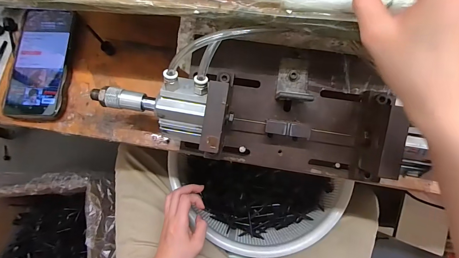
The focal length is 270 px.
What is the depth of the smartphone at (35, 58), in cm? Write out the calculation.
Edge pixels: (46, 10), (32, 119)
Actual size parallel to the image plane ~ 15.5 cm
Size in the image = sqrt((46 - 32)**2 + (119 - 10)**2) = 110 px
Depth = focal length * actual size / size in the image = 270 * 15.5 / 110 = 38.0 cm
